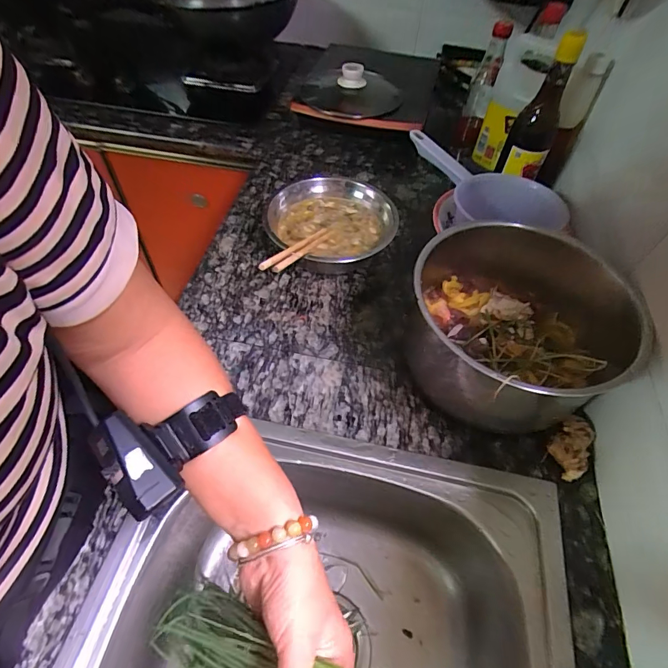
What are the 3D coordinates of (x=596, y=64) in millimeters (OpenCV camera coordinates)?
(357, -366, 554)

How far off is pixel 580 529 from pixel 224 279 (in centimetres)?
52.4

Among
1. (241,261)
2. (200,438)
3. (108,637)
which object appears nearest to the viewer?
(200,438)

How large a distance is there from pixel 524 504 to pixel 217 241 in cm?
54.2

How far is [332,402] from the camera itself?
1.591 ft

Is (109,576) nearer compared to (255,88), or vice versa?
(109,576)

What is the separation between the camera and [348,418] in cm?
47.5

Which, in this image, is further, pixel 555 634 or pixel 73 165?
pixel 555 634

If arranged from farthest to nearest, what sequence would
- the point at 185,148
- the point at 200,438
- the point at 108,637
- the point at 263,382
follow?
1. the point at 185,148
2. the point at 263,382
3. the point at 108,637
4. the point at 200,438

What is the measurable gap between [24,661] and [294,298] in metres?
0.446

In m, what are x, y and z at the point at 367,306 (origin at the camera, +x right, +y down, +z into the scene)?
(0.048, -0.039, 0.579)

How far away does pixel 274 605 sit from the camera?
25.7 centimetres

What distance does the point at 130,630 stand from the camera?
0.387 m

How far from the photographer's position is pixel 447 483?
1.419 ft

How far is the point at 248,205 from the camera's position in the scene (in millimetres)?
694

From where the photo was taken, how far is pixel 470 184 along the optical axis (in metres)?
0.605

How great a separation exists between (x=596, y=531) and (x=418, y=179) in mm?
610

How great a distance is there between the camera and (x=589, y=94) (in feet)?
1.944

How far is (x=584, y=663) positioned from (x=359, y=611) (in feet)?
0.781

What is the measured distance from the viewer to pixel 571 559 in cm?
39.6

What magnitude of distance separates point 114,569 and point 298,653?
0.225 meters

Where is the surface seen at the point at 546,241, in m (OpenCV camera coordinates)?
(0.254, -0.110, 0.486)
